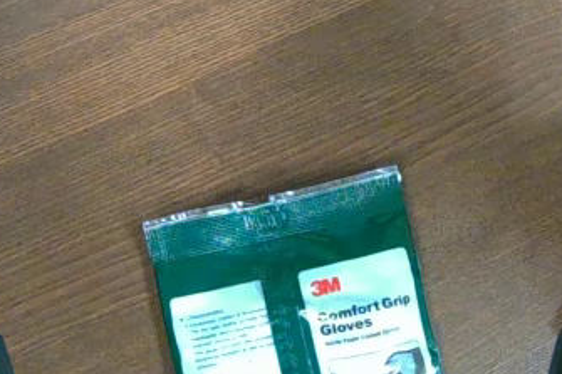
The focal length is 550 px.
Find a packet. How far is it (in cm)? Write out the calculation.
Pixel: (304, 346)
Endpoints: (177, 371), (426, 316)
Size in the image = sqrt((426 - 177)**2 + (371 - 316)**2) = 255 px
True size ~ 13.5 cm
Depth = focal length * true size / size in the image = 550 * 13.5 / 255 = 29.1 cm
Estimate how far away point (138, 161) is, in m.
0.315
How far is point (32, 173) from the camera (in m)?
0.314
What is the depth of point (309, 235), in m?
0.296
